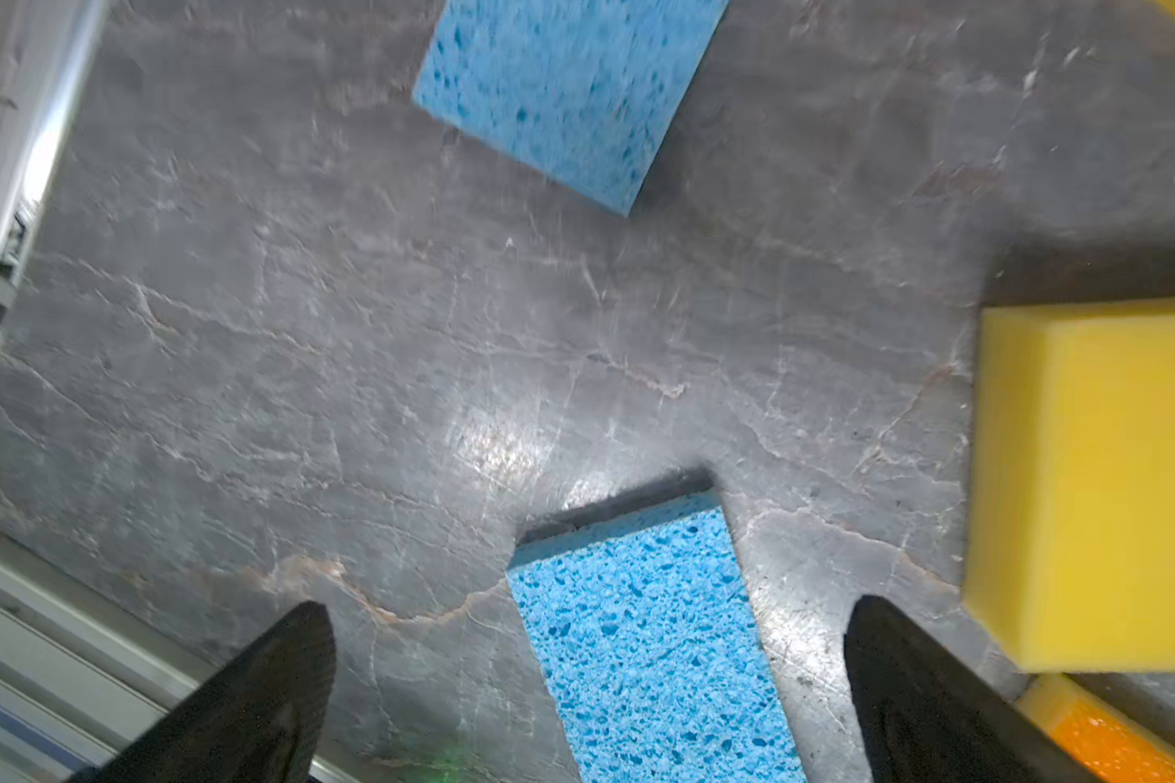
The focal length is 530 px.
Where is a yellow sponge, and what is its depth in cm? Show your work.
Pixel: (1145, 408)
Edge pixels: (1135, 670), (1158, 300)
Size in pixels = √((1158 - 1135)² + (670 - 300)²) = 371 px
Real size ≈ 10.0 cm
Depth = focal length × real size / size in pixels = 530 × 10.0 / 371 = 14.3 cm
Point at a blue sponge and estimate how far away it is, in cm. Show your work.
Pixel: (626, 591)
Edge pixels: (562, 722), (765, 658)
Size in pixels = √((765 - 562)² + (722 - 658)²) = 213 px
Real size ≈ 7.3 cm
Depth = focal length × real size / size in pixels = 530 × 7.3 / 213 = 18.2 cm
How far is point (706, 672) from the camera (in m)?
0.180
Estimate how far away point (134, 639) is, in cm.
21.7
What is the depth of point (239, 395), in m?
0.198
